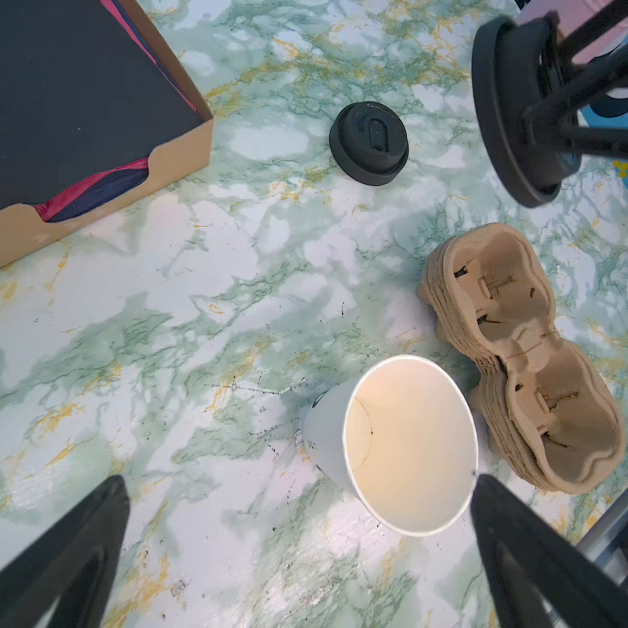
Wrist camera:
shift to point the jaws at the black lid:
3.1 inches right and 2.2 inches up
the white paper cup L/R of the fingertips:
right
